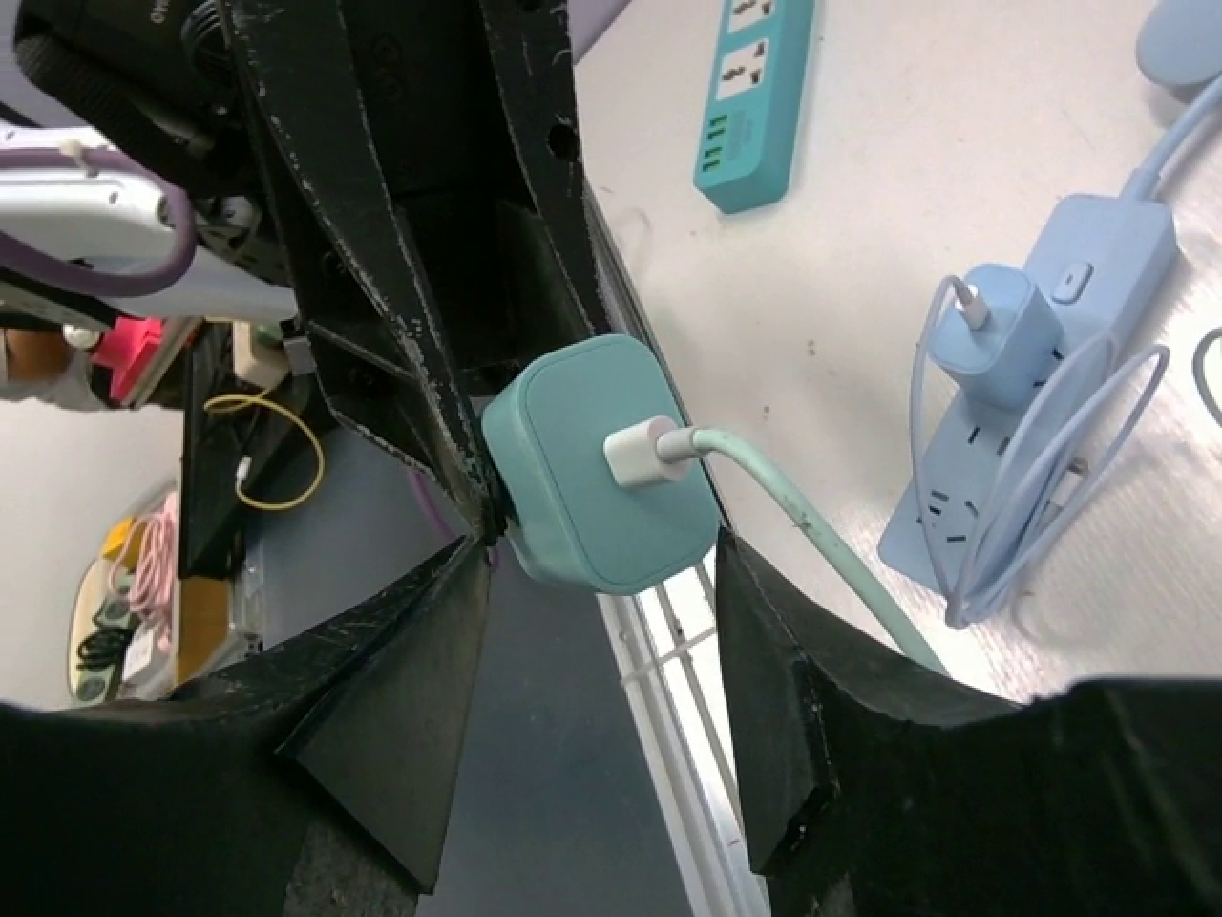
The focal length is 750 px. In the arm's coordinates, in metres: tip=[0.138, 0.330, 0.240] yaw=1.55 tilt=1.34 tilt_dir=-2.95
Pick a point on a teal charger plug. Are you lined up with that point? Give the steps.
Teal charger plug: at (587, 533)
Going straight down, the gripper lands at: (599, 547)
Offset right in the image: about 0.018 m
Offset up in the image: about -0.006 m
Image right, in the arm's axes = (cos(yaw), sin(yaw)) = (cos(1.55), sin(1.55)) = (0.021, 1.000)
Image up, in the arm's axes = (-sin(yaw), cos(yaw)) = (-1.000, 0.021)
Move = offset right * image right + offset up * image up = 0.018 * (0.021, 1.000) + (-0.006) * (-1.000, 0.021) = (0.006, 0.018) m
Goal = tip + move = (0.138, 0.330) + (0.006, 0.018) = (0.144, 0.348) m
Length of the move = sqrt(0.006^2 + 0.018^2) = 0.019 m
Lined up (within 0.02 m)? 0.019 < 0.02, so yes
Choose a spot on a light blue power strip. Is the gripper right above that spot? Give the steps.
Light blue power strip: at (749, 128)
Going straight down, the gripper lands at: (599, 547)
Offset right in the image: about -0.070 m (measured in the arm's xy plane; from this camera angle, the point appears right of the landing spot)
Offset up in the image: about 0.304 m
Image right, in the arm's axes = (cos(yaw), sin(yaw)) = (cos(1.55), sin(1.55)) = (0.021, 1.000)
Image up, in the arm's axes = (-sin(yaw), cos(yaw)) = (-1.000, 0.021)
Move = offset right * image right + offset up * image up = -0.070 * (0.021, 1.000) + 0.304 * (-1.000, 0.021) = (-0.305, -0.064) m
Goal = tip + move = (0.138, 0.330) + (-0.305, -0.064) = (-0.167, 0.266) m
Length of the move = sqrt((-0.305)^2 + (-0.064)^2) = 0.312 m
Lined up (within 0.02 m)? 0.312 >= 0.02, so no
